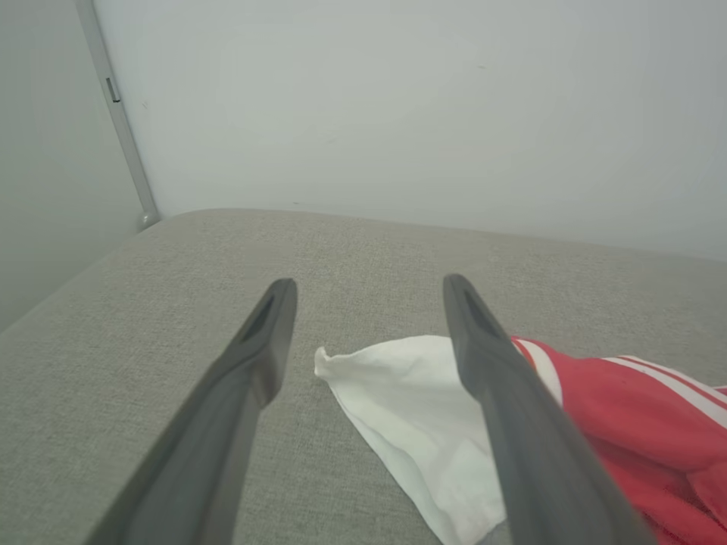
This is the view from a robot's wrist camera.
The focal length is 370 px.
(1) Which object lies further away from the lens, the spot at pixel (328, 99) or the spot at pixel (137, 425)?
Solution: spot at pixel (328, 99)
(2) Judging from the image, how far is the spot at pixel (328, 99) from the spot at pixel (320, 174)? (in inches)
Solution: 4.6
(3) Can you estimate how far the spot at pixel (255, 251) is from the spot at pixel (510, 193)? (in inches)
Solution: 15.3
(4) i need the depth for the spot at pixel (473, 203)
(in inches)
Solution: 22.7
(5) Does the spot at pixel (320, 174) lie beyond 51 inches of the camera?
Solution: no
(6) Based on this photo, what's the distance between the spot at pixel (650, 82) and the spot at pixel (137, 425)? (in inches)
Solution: 25.0
